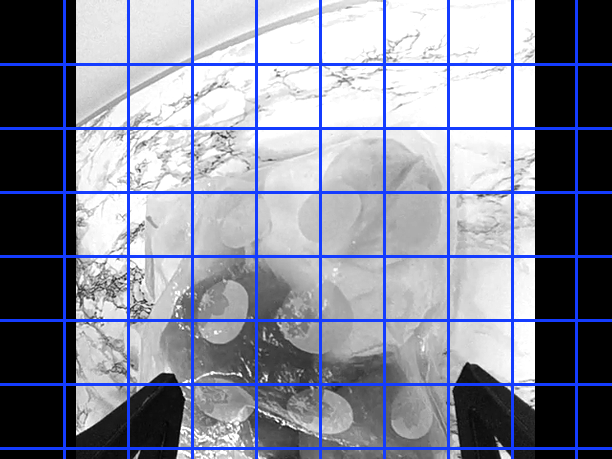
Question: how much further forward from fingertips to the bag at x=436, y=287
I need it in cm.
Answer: 8.8 cm.

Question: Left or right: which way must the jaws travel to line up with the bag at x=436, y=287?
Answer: Right.

